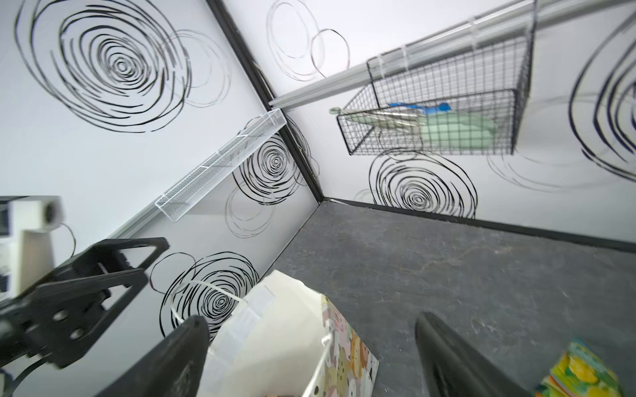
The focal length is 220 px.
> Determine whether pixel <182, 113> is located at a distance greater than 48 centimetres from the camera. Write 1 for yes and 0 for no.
1
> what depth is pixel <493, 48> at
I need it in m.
0.350 metres
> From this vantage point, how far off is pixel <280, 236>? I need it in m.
0.898 metres
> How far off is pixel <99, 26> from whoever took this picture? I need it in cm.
51.2 centimetres
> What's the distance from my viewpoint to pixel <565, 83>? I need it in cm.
35.2 centimetres
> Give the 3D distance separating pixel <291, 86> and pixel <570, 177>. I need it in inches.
27.6 inches
